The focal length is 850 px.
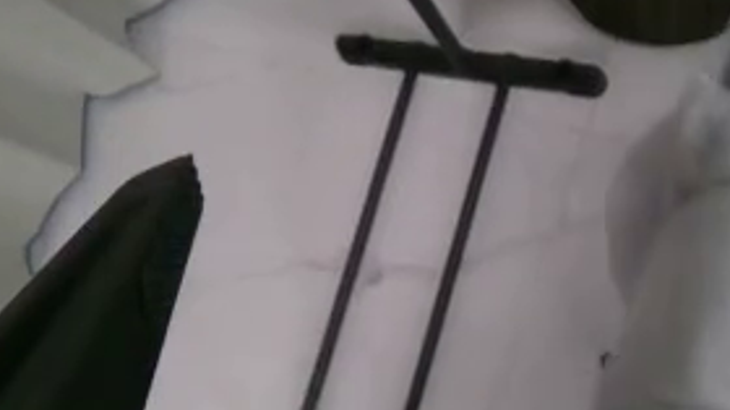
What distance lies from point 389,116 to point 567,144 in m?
0.269

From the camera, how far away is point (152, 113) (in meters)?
1.419

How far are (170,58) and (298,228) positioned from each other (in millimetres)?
397

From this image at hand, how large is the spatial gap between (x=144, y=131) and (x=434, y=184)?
514mm

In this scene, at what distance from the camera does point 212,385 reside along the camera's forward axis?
1.240m

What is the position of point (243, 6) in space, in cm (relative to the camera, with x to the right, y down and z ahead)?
(-19.2, -32.5, 141.0)

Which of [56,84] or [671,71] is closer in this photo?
[671,71]

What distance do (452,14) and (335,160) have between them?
279 mm

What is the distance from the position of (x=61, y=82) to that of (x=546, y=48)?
0.762 m

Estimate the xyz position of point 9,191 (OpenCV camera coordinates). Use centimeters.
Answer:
(-53.5, -2.0, 134.7)

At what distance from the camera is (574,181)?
111.0 cm

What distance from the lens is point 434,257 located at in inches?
45.62

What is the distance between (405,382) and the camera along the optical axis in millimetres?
1128

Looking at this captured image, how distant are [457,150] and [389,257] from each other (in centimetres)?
17.8

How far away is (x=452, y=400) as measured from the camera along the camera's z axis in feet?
3.593

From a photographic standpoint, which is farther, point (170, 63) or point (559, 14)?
point (170, 63)

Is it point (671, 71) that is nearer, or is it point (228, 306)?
point (671, 71)

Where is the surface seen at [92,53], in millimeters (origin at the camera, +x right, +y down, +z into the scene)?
(-411, -232, 1341)

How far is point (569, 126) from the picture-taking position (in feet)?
3.715

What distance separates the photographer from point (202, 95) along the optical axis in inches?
54.80

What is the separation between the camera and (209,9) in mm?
1434
